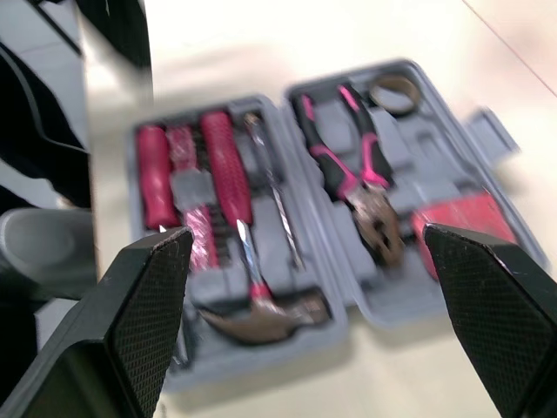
distance from camera to pixel (211,309):
209 millimetres
camera range to pixel (473,350):
79 millimetres
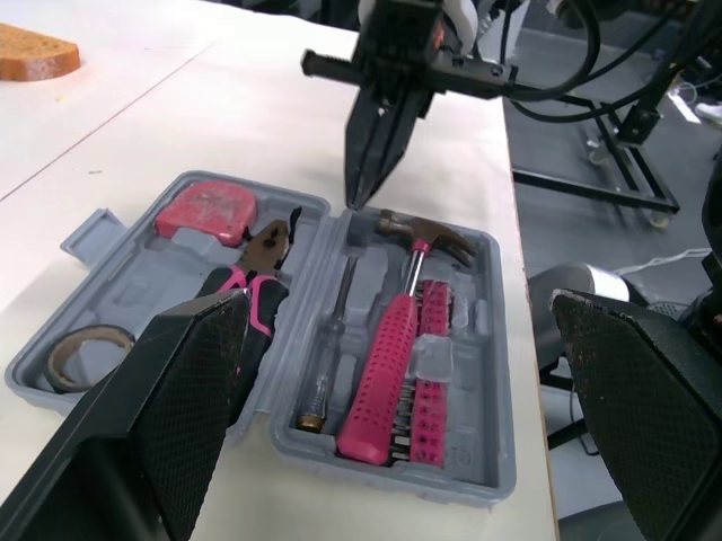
distance from camera to pixel (307,470):
205 millimetres
camera range to pixel (439,247):
321 millimetres
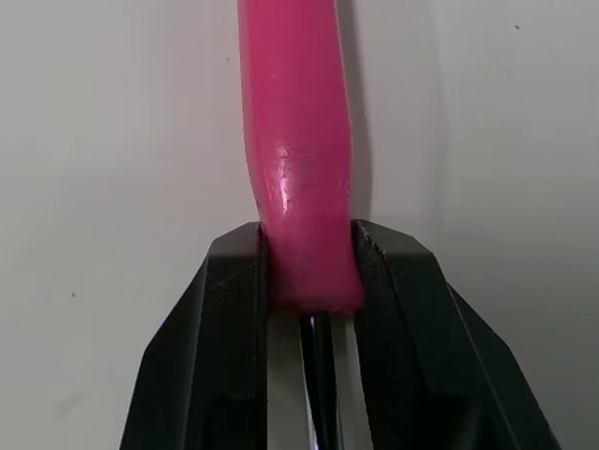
distance from camera to pixel (417,75):
117 millimetres
camera range to pixel (43,285):
98 millimetres
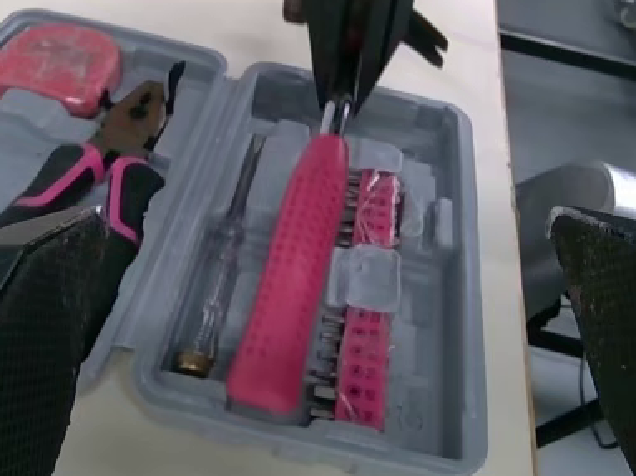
distance from camera to pixel (344,344):
239 millimetres
camera range to pixel (170,397):
208 millimetres
